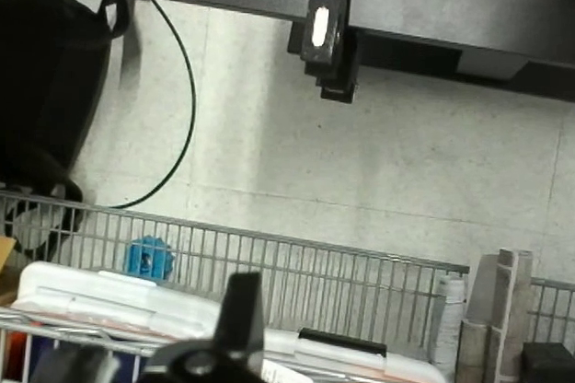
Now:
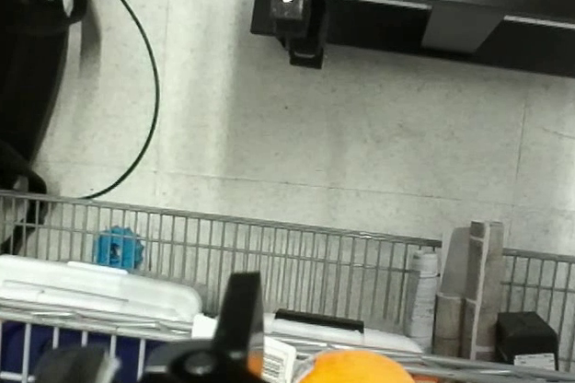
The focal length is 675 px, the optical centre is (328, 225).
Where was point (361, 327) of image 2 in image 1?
[383, 351]
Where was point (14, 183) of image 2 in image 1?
[51, 190]
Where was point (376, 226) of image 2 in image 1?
[404, 249]
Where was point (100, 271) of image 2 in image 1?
[130, 282]
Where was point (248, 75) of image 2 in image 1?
[284, 93]
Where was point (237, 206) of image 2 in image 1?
[267, 222]
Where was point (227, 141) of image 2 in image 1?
[260, 157]
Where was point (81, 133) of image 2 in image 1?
[118, 143]
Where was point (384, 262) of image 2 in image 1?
[410, 285]
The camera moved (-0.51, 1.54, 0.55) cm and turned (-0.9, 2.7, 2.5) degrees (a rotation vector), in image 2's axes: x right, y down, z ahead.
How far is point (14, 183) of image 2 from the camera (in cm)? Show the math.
In image 1: (51, 190)
Lens distortion: small
Corrected for the turn = (51, 190) rotated by (0.9, -2.7, -2.5) degrees = (11, 192)
Shift in y = 192 - 183 = 9 px, too small to triangulate
Depth by eye ≈ 113.9 cm
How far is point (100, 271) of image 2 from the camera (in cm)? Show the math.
In image 1: (130, 282)
Lens distortion: small
Corrected for the turn = (130, 282) rotated by (0.9, -2.7, -2.5) degrees = (98, 282)
Shift in y = 282 - 271 = 11 px
Pixels from centre = 282 - 225 = 57 px
Depth = (focal length * move down - pixels from centre * move ahead) / shift = (675 * 1.54 - 57 * 0.55) / 11 = (1039.5 - 31.35) / 11 = 1008.15 / 11 = 91.6 cm
